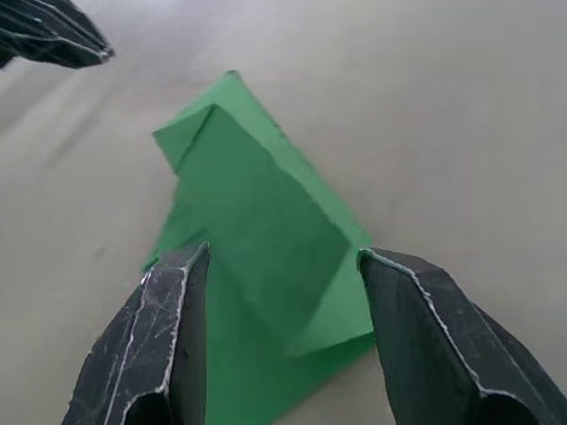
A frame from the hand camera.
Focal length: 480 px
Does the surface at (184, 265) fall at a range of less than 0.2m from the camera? Yes.
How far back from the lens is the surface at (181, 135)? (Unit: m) 0.183
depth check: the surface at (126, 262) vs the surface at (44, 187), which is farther surface at (44, 187)
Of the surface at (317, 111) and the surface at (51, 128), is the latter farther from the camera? Yes.
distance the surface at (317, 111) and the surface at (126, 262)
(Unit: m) 0.095
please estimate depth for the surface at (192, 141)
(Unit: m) 0.178
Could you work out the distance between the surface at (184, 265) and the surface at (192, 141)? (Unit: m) 0.107
